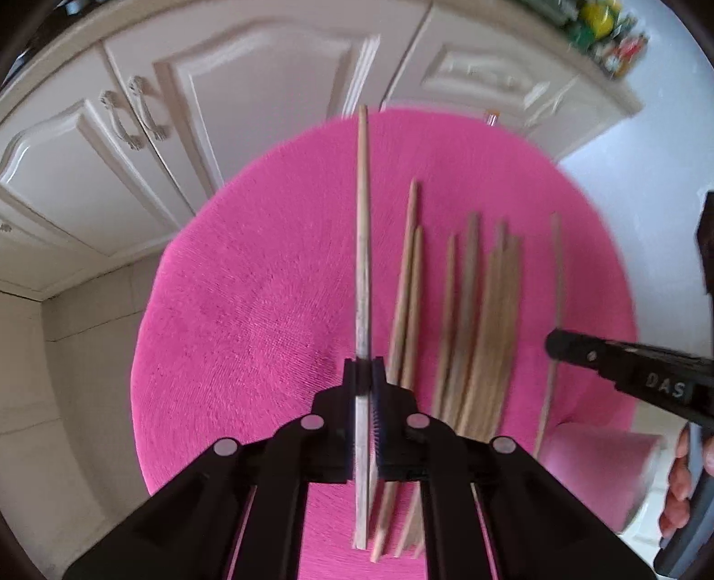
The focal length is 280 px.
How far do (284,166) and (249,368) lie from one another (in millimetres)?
126

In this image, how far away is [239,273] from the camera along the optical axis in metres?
0.148

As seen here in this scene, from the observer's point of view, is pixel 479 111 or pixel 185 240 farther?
pixel 479 111

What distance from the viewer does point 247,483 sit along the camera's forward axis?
59mm

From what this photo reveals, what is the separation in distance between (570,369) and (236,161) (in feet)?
1.989

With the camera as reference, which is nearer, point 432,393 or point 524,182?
point 432,393

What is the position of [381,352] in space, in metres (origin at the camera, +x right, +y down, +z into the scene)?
(0.014, 0.036, 0.159)

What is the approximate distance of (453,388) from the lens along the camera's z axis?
0.533 feet

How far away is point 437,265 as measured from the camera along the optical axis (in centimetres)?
17.7

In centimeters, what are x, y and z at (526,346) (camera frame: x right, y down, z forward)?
(13.3, 4.4, 18.6)

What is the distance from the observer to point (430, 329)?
0.552ft

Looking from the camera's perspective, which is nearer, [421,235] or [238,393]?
[238,393]

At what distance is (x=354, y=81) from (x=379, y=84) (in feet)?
0.142

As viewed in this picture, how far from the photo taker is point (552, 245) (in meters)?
0.214

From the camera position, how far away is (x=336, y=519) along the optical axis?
13.3cm

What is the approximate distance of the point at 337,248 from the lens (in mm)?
163

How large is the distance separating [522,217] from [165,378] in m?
0.291

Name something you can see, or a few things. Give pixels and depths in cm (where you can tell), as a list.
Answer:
- round pink mat [250,311]: 14.6 cm
- pink cup [599,465]
